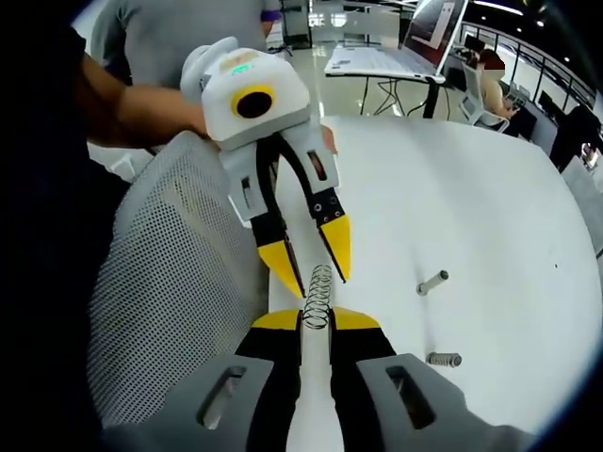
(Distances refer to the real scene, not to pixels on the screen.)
Going straight from the point at (318, 170) to the point at (241, 293) covers 17.3 cm.
The point at (266, 299) and the point at (416, 347) are 20.4 cm apart.
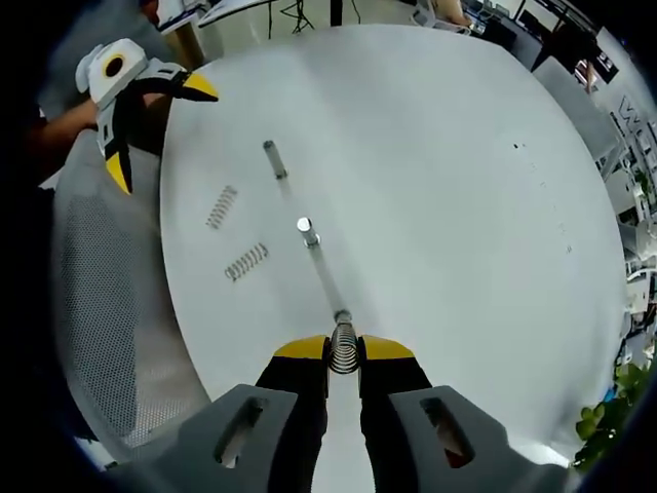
Going straight from the held spring near (344, 352) to the point at (407, 177) covers 20.9 cm.
The point at (283, 68) and the point at (356, 425) are 55.2 cm apart.
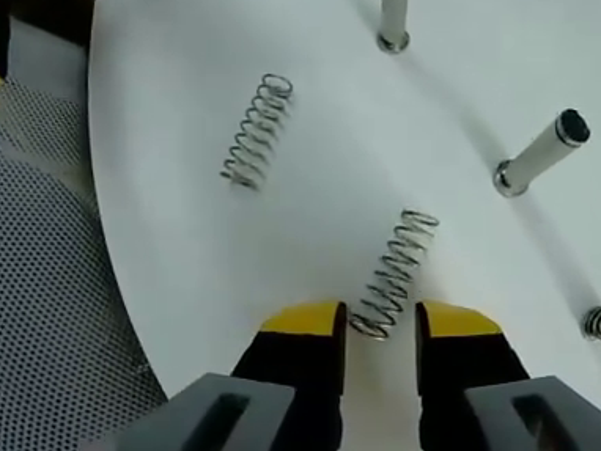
Going straight from the point at (329, 165) to the loose spring near (400, 256) covers 4.9 cm.
The point at (416, 198) and the point at (477, 46) are 8.9 cm apart.
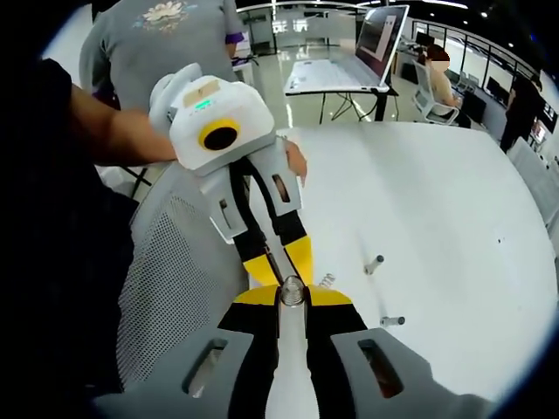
Going straight from the point at (291, 258) to the point at (317, 295) covers 5.4 cm.
The point at (144, 230) and the loose spring near (327, 280) are 26.3 cm apart.
